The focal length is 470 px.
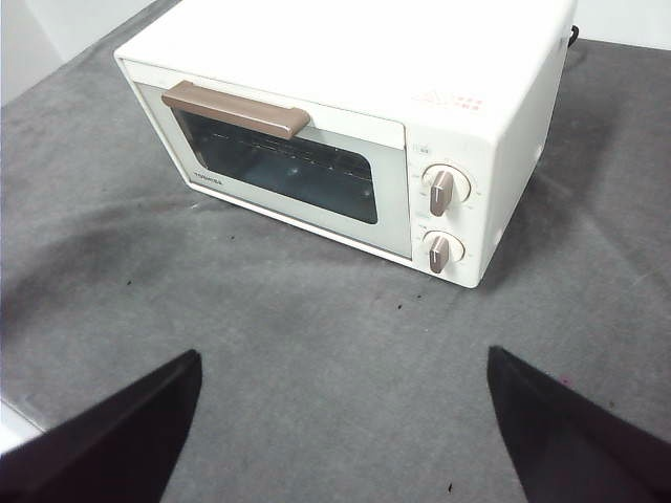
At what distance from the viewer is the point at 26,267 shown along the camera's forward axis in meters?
0.572

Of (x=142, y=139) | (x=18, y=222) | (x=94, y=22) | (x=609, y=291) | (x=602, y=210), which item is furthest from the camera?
(x=94, y=22)

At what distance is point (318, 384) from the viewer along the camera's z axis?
0.430 meters

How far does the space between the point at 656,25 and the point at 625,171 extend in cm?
25.7

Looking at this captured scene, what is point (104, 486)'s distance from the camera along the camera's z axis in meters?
0.082

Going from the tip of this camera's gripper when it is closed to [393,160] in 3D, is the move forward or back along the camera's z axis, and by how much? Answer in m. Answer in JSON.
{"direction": "forward", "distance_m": 0.235}

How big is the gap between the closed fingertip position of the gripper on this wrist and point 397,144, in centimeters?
24.5

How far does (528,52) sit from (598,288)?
9.11 inches

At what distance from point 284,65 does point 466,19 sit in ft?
0.493

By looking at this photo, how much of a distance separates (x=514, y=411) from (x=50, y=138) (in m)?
0.824

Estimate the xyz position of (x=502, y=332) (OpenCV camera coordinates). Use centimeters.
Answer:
(14.5, 7.6, 43.4)

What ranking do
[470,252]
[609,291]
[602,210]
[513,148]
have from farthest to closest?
[602,210], [609,291], [470,252], [513,148]

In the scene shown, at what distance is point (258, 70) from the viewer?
38.2 cm

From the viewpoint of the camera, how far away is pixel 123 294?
526 mm

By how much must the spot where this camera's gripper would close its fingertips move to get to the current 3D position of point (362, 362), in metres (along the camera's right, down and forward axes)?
(0.016, 0.074, 0.314)

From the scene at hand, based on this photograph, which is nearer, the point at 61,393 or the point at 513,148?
the point at 513,148

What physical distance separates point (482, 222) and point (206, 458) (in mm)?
302

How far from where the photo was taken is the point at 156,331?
0.491 meters

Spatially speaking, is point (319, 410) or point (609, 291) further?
point (609, 291)

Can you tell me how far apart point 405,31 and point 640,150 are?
335 millimetres

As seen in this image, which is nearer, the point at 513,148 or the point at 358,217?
the point at 513,148

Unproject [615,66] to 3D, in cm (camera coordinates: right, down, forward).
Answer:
(36.6, -24.7, 63.9)

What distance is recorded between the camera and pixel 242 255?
0.536 metres

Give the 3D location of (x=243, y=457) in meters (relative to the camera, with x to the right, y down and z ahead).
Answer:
(-0.084, 0.175, 0.400)

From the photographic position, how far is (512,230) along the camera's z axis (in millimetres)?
502

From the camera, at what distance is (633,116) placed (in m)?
0.576

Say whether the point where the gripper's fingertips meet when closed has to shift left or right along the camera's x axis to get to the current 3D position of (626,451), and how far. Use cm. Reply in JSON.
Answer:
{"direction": "right", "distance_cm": 4.3}
